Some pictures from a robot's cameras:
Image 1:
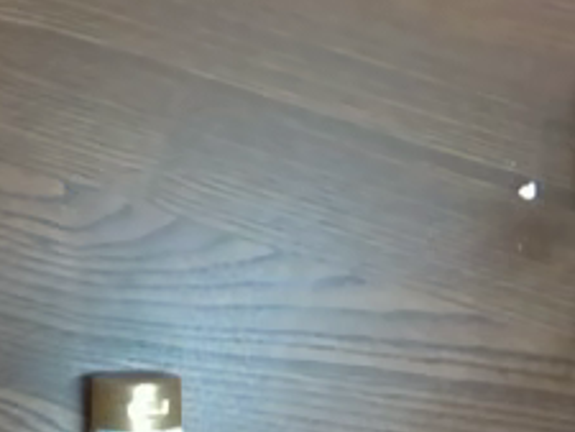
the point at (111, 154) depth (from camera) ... 0.48 metres.
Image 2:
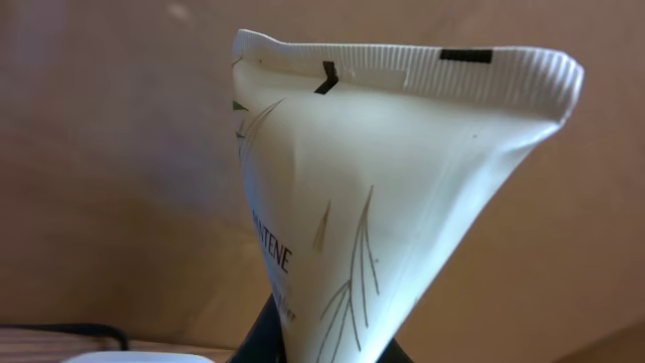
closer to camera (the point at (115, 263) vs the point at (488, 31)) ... The point at (488, 31).
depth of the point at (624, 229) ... 0.34 metres.
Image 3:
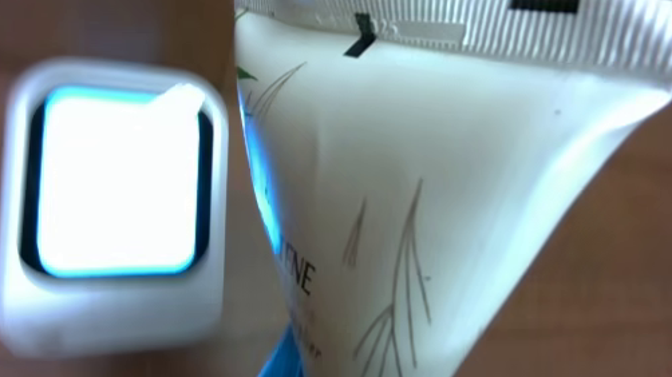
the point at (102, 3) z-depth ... 0.21 metres.
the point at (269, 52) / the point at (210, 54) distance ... 0.13 metres.
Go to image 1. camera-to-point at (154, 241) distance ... 0.48 metres.
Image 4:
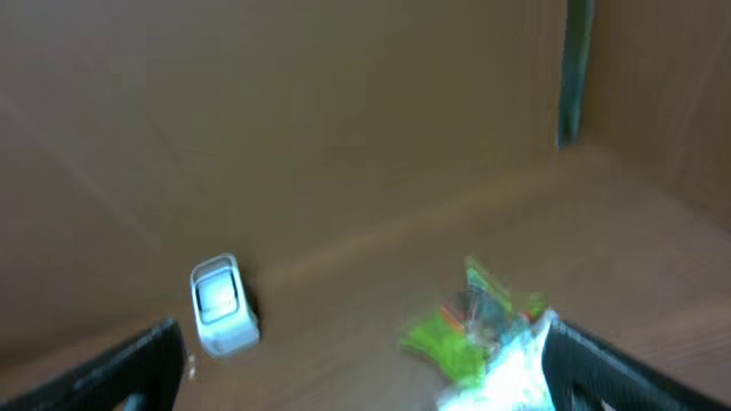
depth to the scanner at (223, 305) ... 0.63 metres.
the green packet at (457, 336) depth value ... 0.50 metres.
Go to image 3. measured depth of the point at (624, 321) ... 0.36 metres.
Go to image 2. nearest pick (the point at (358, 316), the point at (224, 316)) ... The point at (358, 316).
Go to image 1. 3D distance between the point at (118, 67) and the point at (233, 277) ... 0.14 metres.
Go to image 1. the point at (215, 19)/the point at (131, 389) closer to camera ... The point at (131, 389).
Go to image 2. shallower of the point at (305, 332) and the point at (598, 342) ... The point at (305, 332).
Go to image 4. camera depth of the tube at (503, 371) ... 0.45 metres.
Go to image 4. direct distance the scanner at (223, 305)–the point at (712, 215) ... 0.79 metres.
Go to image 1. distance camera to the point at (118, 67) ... 0.49 metres.
